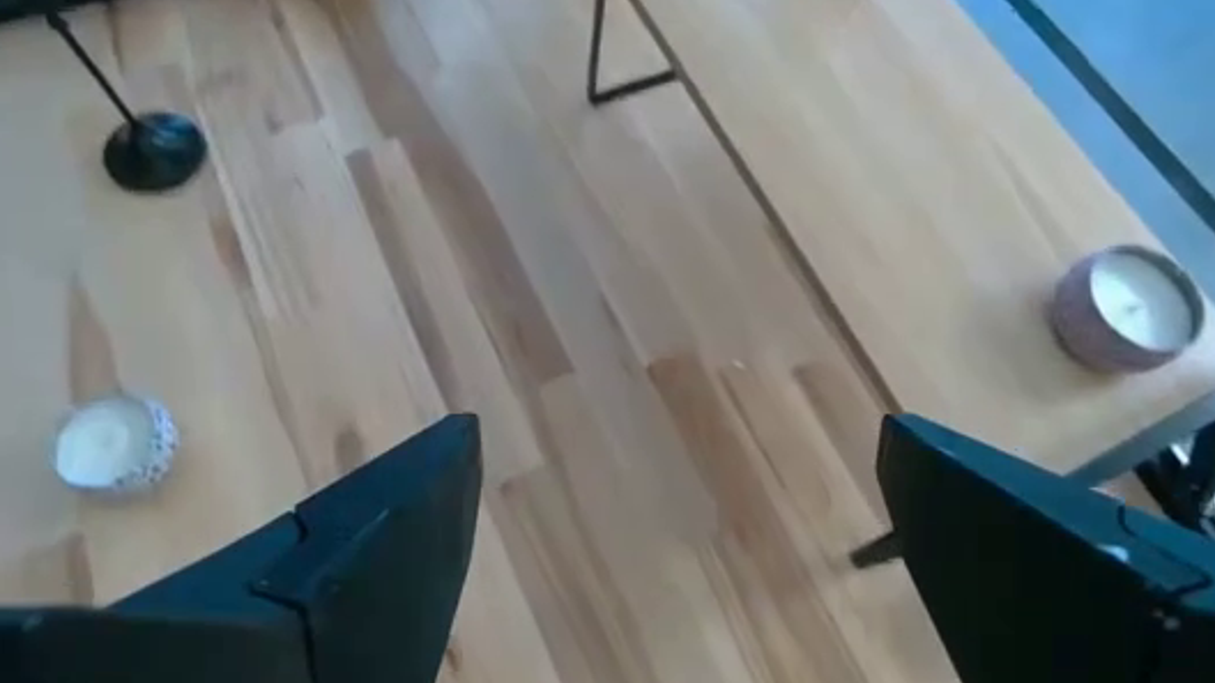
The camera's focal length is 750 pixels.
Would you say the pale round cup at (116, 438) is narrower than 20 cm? yes
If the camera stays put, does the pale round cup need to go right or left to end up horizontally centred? right
